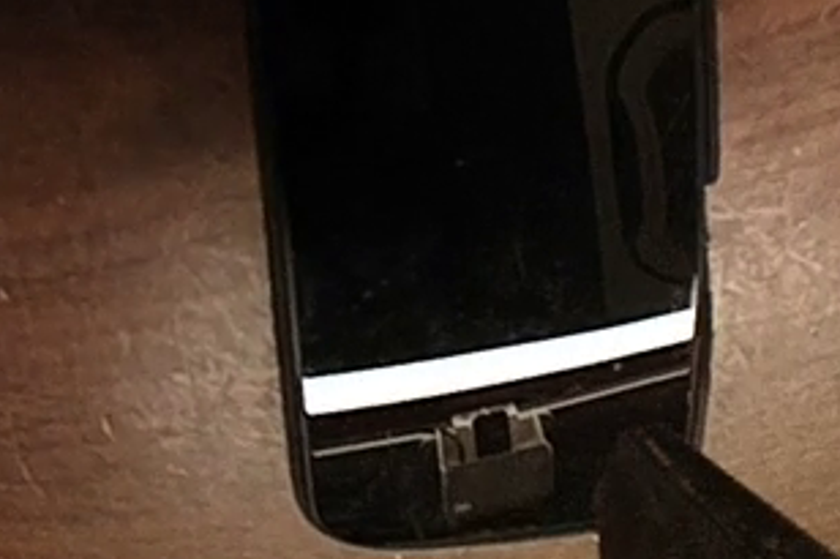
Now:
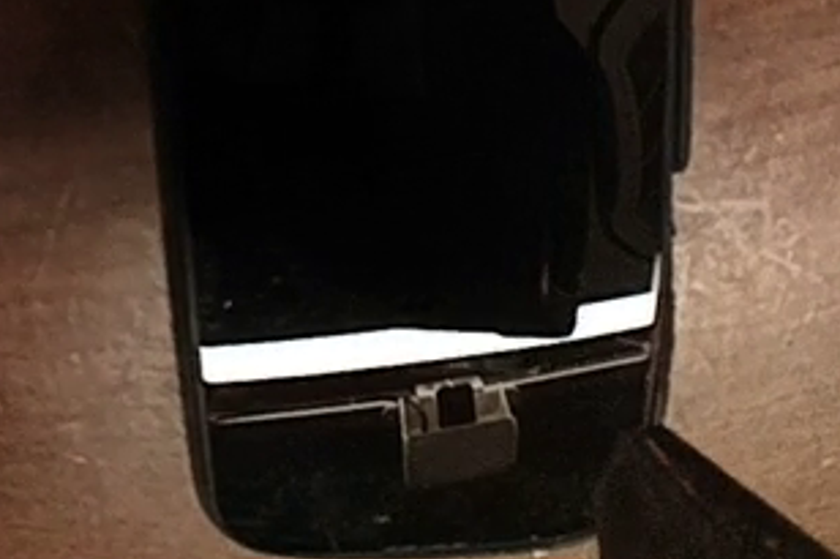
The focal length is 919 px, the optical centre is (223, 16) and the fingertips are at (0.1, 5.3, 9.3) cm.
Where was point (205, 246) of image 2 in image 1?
[303, 269]
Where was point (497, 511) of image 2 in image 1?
[562, 497]
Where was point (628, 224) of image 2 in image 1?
[654, 248]
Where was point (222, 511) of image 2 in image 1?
[318, 507]
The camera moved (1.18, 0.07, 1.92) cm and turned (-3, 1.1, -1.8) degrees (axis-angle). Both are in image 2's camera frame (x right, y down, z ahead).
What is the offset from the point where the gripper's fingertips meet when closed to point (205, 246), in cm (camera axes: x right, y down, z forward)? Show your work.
Same point in image 1: (303, 269)
Lens distortion: small
Corrected for the turn = (303, 269) rotated by (3, -1.1, 1.8) degrees = (277, 220)
Parallax in x = 277 - 205 = 72 px
Pixels from centre = 277 - 223 = 54 px
Depth = (focal length · move right - pixels from centre · move ahead) / parallax = (919 · 1.18 - 54 · 1.92) / 72 = (1084.42 - 103.68) / 72 = 980.74 / 72 = 13.6 cm
Right of the camera = (x - centre x) · depth / focal length = (205 - 223) · 13.6 / 919 = -0.3 cm
Down from the camera = (y - centre y) · depth / focal length = (246 - 16) · 13.6 / 919 = 3.4 cm
Offset = (right, down, depth) - fingertips = (-0.3, 3.4, 13.6) - (0.1, 5.3, 9.3) = (-0.4, -1.9, 4.3) cm
Would the fingertips close on that exact spot? no
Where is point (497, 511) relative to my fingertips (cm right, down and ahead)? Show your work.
Same point in image 1: (562, 497)
Lens distortion: too large to triangulate
Depth by eye ≈ 13.3 cm
Right of the camera ≈ 4.5 cm
Down from the camera ≈ 8.2 cm
Offset = (right, down, depth) - fingertips = (4.5, 8.2, 13.3) - (0.1, 5.3, 9.3) = (4.4, 2.9, 4.0) cm
Would the fingertips close on that exact spot? no
